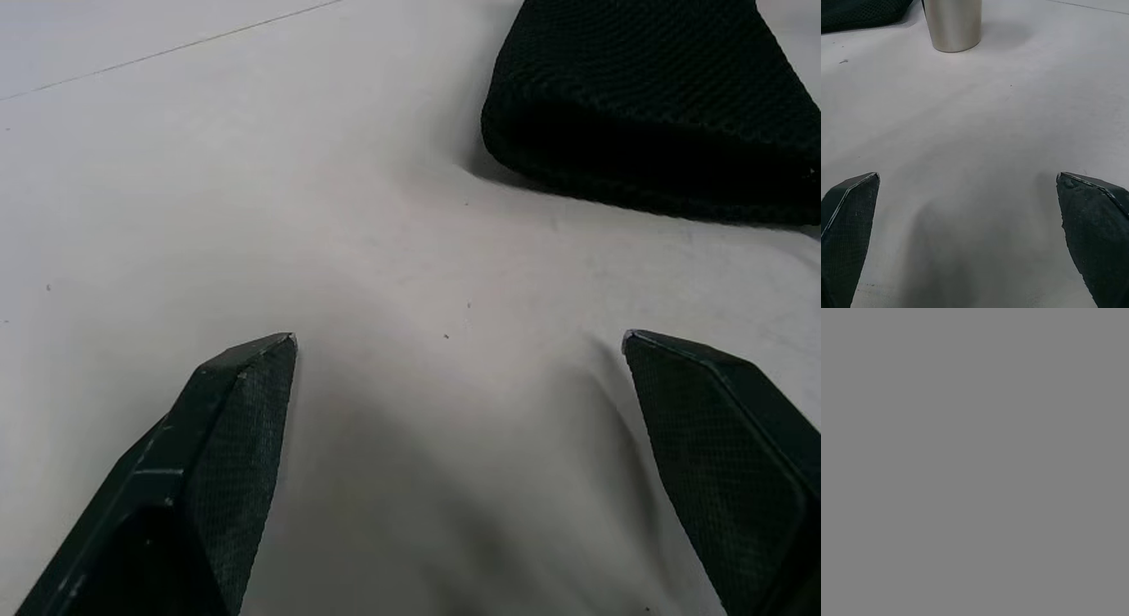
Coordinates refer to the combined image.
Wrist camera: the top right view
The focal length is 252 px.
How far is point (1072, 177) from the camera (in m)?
0.089
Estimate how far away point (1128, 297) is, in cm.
6.0
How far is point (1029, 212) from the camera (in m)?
0.117
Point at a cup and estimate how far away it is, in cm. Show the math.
Position in the image: (954, 25)
Opposite edges: (927, 26), (981, 26)
Size in pixels = 981 - 927 = 54 px
True size ≈ 4.7 cm
Depth = focal length × true size / size in pixels = 252 × 4.7 / 54 = 21.9 cm
